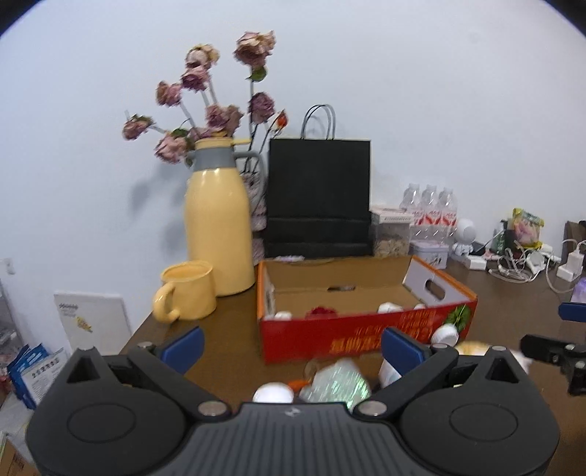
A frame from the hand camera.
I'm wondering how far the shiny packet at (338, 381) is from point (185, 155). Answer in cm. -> About 52.2 cm.
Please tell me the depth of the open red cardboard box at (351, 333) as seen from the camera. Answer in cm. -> Roughly 33.2 cm from the viewpoint.
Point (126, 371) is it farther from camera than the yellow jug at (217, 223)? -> no
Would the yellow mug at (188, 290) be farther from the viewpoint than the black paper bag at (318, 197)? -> no
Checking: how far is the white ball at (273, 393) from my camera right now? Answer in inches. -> Roughly 10.6 in.
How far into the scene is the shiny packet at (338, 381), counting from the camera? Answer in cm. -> About 23.2 cm.
